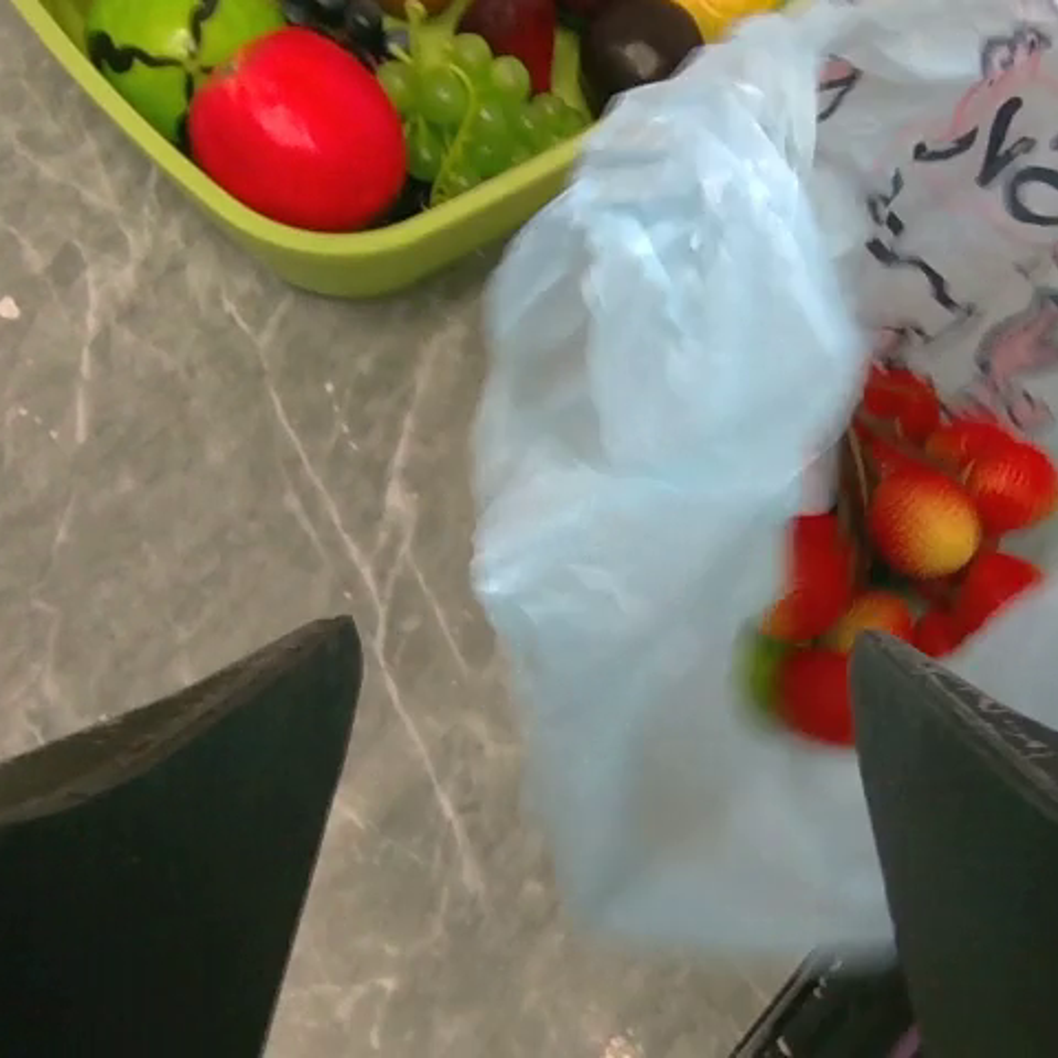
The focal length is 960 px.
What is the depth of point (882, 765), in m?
0.131
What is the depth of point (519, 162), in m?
0.421
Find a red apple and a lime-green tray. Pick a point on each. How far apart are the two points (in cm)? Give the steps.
Red apple: at (296, 133), depth ≈ 34.7 cm
Lime-green tray: at (366, 263), depth ≈ 38.3 cm
Offset in the image plane ≈ 4.1 cm
Depth offset = 38.3 - 34.7 = 3.6 cm
Total distance = √(offset in the image plane² + depth offset²) = √(4.1² + 3.6²) = 5.5 cm
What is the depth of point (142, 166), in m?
0.435
